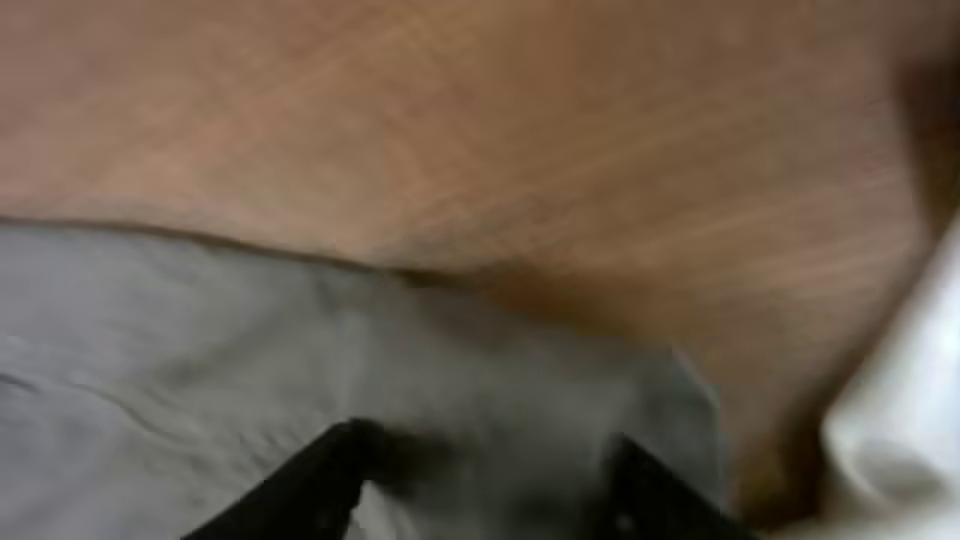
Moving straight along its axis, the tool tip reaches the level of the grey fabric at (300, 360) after 1.0 in.
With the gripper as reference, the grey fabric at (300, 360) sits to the left.
